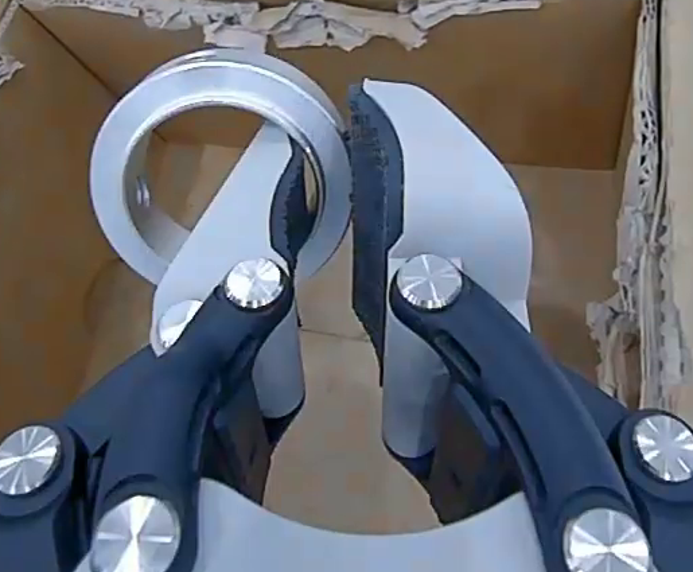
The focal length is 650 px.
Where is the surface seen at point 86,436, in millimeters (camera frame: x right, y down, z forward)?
(-31, 17, 85)

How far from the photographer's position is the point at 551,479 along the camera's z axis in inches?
2.75

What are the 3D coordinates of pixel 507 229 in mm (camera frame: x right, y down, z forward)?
(23, -8, 96)

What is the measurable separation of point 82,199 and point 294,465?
0.180m

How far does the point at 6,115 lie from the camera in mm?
311

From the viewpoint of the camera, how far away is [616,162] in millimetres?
337

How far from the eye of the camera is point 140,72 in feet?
1.114

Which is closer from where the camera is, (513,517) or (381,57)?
(513,517)

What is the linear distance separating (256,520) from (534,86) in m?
0.256

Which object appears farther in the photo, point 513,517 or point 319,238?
point 319,238

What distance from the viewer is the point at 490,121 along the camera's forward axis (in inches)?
12.68

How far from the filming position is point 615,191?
0.343 metres

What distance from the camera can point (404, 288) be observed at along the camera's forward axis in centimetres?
8.6

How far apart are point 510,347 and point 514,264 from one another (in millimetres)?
18

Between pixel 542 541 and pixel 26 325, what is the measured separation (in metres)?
0.339

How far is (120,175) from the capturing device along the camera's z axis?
129mm

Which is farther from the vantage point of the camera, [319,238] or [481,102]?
[481,102]
